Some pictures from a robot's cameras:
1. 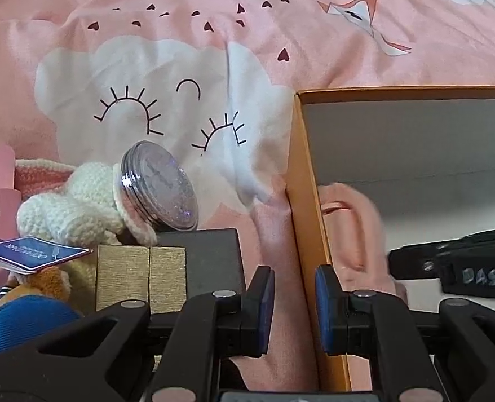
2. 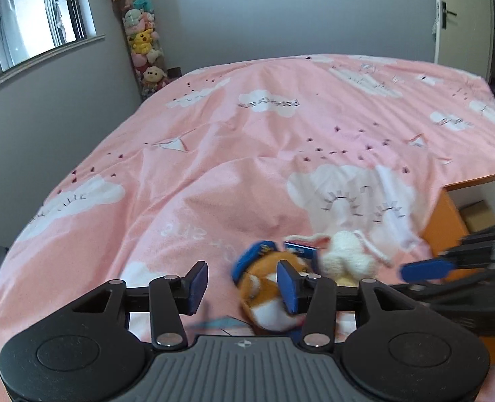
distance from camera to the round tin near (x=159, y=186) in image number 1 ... 27.9 cm
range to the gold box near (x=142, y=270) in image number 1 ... 19.0 cm
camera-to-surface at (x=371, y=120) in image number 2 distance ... 51.3 cm
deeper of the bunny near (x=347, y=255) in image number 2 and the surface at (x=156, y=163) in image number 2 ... The surface at (x=156, y=163) in image number 2
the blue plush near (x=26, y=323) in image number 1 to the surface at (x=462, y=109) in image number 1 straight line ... 27.3 cm
